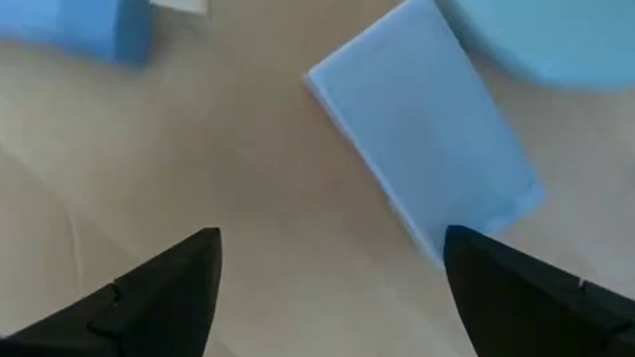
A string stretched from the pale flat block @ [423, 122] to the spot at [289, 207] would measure 4.1 centimetres.
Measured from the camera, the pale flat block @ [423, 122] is 10.7 centimetres away.
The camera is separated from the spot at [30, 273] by 10.9 centimetres.
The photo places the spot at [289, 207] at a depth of 11.8 centimetres.
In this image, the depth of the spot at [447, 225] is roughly 11.2 centimetres.
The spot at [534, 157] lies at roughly 12.9 centimetres from the camera.
